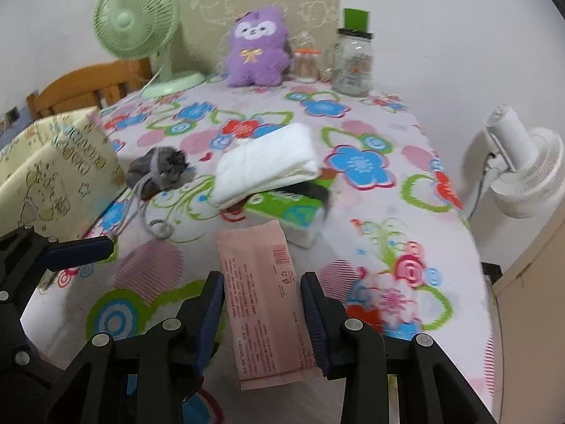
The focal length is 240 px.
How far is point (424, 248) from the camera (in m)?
0.17
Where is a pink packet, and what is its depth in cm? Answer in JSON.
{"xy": [274, 353], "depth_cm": 9.7}
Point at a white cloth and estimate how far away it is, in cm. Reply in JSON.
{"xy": [280, 158], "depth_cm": 16.7}
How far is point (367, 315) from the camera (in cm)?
13.7
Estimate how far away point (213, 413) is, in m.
0.10
